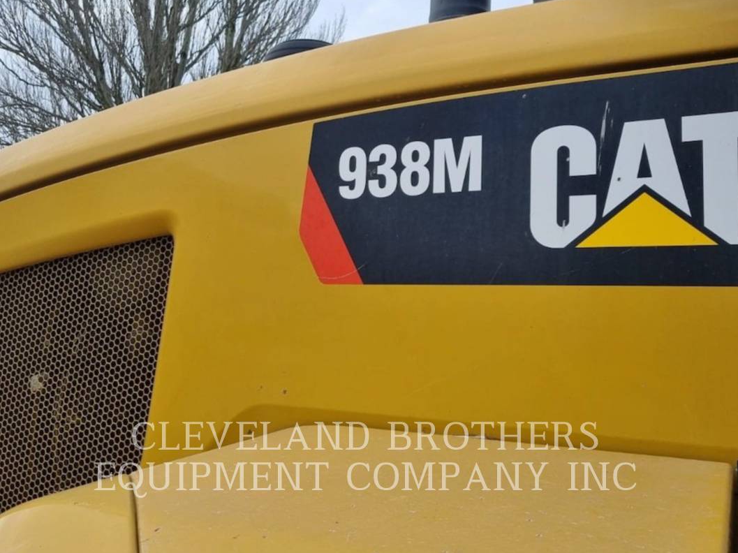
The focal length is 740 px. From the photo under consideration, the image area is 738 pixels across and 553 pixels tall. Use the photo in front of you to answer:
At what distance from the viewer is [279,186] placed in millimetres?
1211

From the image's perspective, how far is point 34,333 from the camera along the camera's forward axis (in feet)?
4.69

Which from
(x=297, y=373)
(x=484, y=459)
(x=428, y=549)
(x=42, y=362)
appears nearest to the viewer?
(x=428, y=549)

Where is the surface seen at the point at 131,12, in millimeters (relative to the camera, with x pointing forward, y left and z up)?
(8222, 2669, 2963)

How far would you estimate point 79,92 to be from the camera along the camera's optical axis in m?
8.45

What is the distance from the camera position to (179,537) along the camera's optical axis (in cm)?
78

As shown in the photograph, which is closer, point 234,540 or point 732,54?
point 234,540

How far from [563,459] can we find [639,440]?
0.37 feet

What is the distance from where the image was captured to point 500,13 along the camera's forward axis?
117 centimetres

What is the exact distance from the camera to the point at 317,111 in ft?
3.99

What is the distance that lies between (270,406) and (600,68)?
0.70 metres

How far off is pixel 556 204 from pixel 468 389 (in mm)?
280

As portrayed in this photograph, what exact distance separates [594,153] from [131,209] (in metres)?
0.81

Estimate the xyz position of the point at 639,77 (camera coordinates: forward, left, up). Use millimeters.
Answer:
(1002, -361, 266)

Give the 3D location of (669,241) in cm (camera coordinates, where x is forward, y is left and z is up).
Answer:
(94, -37, 4)

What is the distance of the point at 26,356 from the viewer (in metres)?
1.43

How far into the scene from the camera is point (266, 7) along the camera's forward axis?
8.69 meters

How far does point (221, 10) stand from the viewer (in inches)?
336

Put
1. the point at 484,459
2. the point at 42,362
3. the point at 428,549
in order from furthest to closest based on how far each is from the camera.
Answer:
the point at 42,362 → the point at 484,459 → the point at 428,549

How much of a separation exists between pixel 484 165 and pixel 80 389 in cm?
84

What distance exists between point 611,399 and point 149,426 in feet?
2.47

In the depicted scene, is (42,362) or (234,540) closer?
(234,540)

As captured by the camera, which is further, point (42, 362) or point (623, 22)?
point (42, 362)
